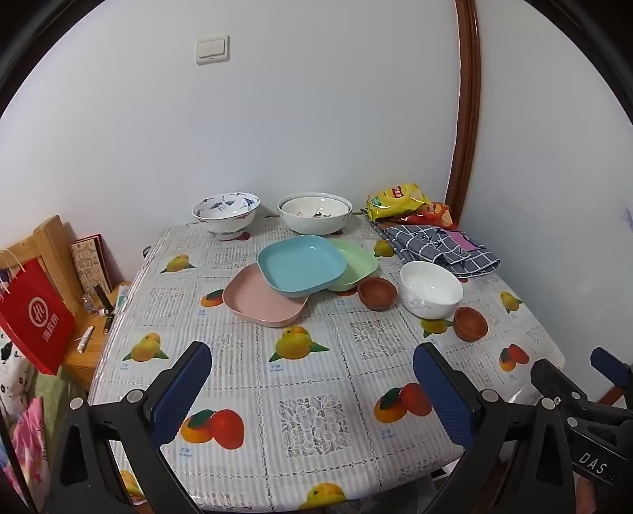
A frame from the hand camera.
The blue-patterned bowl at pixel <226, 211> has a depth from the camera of 64.5 cm.
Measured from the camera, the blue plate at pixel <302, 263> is 44.9 cm away.
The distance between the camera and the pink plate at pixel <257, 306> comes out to 40.5 cm.
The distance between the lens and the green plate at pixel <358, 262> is 52.1 cm.
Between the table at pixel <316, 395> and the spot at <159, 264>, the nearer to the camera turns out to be the table at pixel <316, 395>.
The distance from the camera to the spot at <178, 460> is 19.1 cm.
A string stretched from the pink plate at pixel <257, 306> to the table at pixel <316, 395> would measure 18.5 cm.
